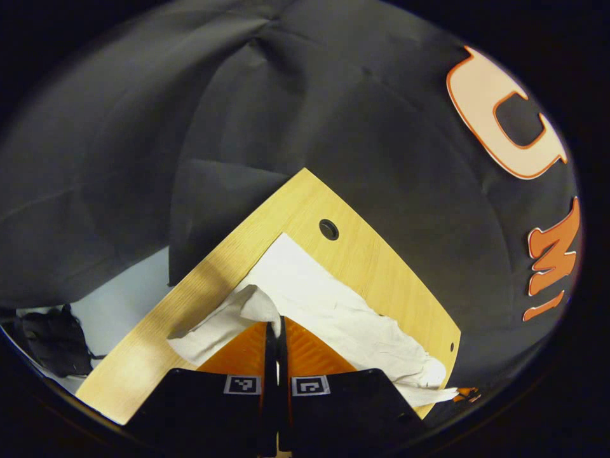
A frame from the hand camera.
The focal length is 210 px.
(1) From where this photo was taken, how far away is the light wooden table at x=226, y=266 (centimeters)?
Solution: About 26.3 cm
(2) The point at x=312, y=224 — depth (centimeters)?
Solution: About 42.0 cm
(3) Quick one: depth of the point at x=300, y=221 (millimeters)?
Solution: About 405 mm
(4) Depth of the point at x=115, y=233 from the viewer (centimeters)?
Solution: About 39.5 cm
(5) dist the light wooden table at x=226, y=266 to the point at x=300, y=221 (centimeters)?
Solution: About 19.0 cm
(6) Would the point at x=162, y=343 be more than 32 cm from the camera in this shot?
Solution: Nope
